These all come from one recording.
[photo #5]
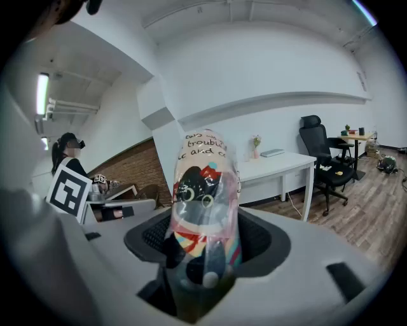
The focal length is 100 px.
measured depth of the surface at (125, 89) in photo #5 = 1.3m
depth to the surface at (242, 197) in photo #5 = 1.3m
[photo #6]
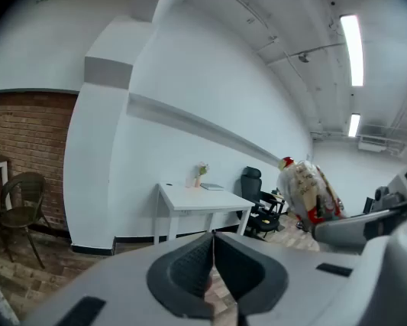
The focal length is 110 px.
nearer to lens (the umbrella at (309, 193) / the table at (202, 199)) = the umbrella
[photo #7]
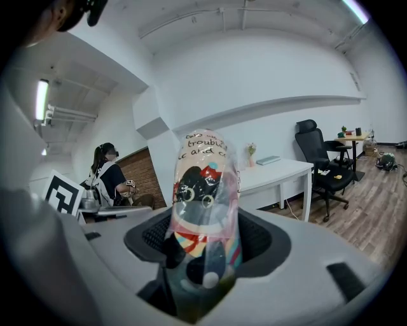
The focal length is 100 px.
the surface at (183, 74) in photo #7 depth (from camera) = 1.1m
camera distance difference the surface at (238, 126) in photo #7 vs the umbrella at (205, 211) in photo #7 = 1.1m
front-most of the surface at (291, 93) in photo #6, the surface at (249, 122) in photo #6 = the surface at (249, 122) in photo #6
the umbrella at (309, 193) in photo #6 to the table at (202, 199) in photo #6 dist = 0.8m
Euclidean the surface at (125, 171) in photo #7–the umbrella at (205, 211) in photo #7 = 2.3m
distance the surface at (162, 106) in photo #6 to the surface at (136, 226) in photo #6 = 1.3m
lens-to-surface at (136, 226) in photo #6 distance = 1.1m
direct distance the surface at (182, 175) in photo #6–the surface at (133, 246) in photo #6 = 1.0m
